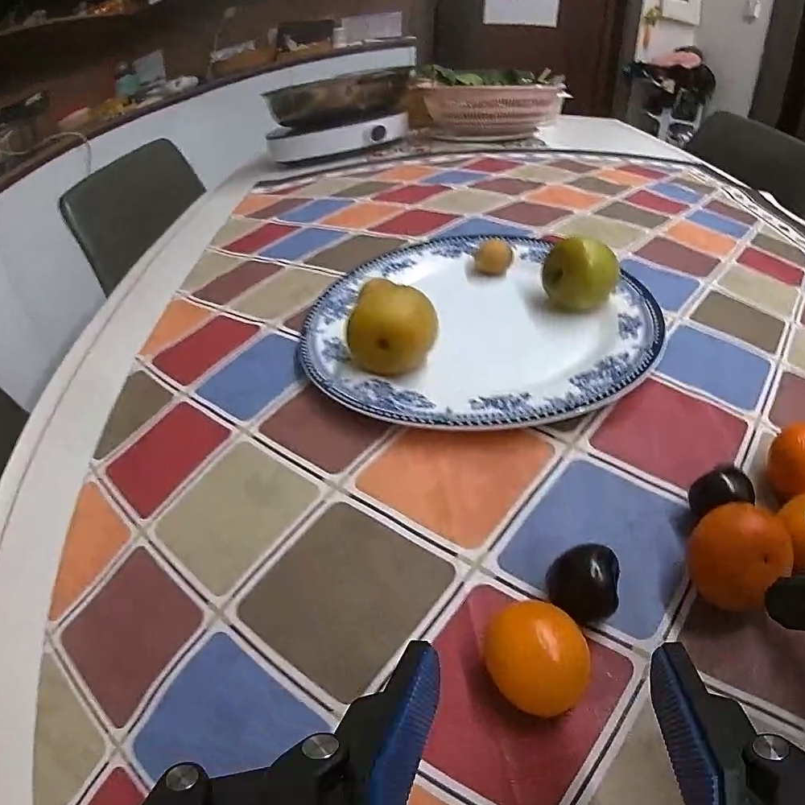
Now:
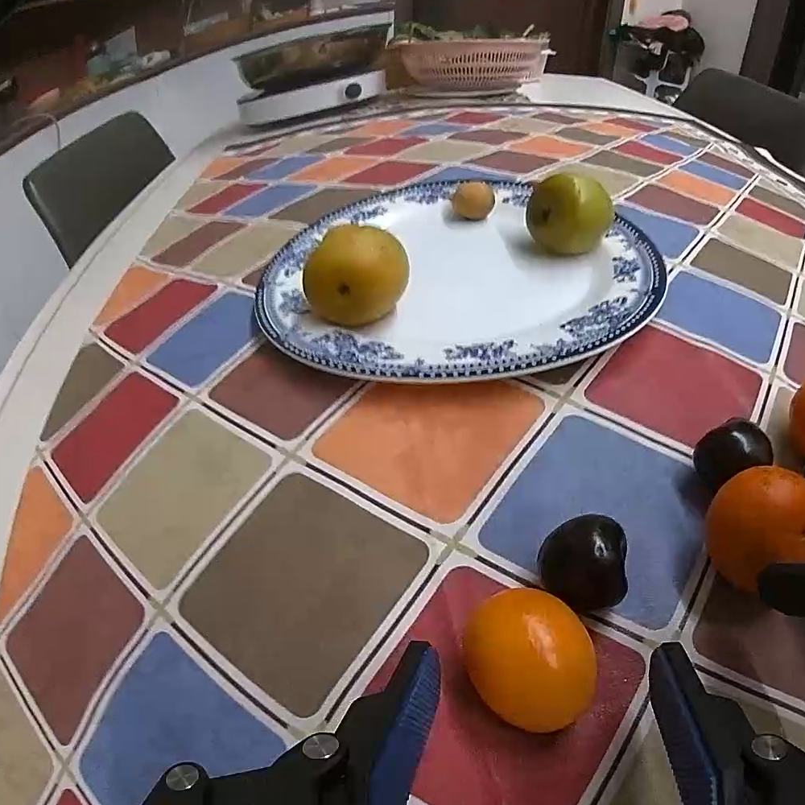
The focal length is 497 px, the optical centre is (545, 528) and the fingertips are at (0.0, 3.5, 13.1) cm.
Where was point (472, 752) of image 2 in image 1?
[485, 731]
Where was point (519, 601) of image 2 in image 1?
[530, 611]
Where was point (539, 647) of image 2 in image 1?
[546, 647]
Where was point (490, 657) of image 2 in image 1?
[505, 654]
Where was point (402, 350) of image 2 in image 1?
[433, 400]
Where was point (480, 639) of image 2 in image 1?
[496, 639]
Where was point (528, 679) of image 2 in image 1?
[536, 672]
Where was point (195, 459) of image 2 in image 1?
[247, 485]
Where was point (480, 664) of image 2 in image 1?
[497, 659]
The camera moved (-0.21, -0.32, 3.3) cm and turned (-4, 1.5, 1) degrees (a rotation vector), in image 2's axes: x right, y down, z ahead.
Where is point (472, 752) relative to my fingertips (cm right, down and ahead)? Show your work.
Same point in image 1: (485, 731)
Lens distortion: noticeable, but triangulation still works here
Corrected for the turn = (485, 731) rotated by (4, -1.5, -1) degrees = (477, 693)
Shift in y = 693 - 752 = -59 px
Pixels from centre = 693 - 528 = 165 px
Depth = (focal length * move down - pixels from centre * move ahead) / shift = (497 * (-0.32) - 165 * 3.3) / (-59) = (-159.04 - 544.5) / (-59) = -703.54 / (-59) = 11.9 cm
Right of the camera: about -1.9 cm
Down from the camera: about 5.8 cm
From the fingertips = (right, down, depth) - fingertips = (-1.9, 5.8, 11.9) - (0.0, 3.5, 13.1) = (-1.9, 2.3, -1.2) cm
Between the fingers? no
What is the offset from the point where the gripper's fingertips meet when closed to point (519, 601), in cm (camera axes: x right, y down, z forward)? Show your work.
Same point in image 1: (530, 611)
Lens distortion: small
Corrected for the turn = (530, 611) rotated by (4, -1.5, -1) degrees = (518, 576)
Shift in y = 576 - 601 = -25 px
Pixels from centre = 576 - 528 = 48 px
Depth = (focal length * move down - pixels from centre * move ahead) / shift = (497 * (-0.32) - 48 * 3.3) / (-25) = (-159.04 - 158.4) / (-25) = -317.44 / (-25) = 12.7 cm
Right of the camera = (x - centre x) * depth / focal length = (519 - 545) * 12.7 / 497 = -0.7 cm
Down from the camera = (y - centre y) * depth / focal length = (601 - 528) * 12.7 / 497 = 1.9 cm
From the fingertips = (right, down, depth) - fingertips = (-0.7, 1.9, 12.7) - (0.0, 3.5, 13.1) = (-0.7, -1.6, -0.4) cm
Between the fingers? maybe
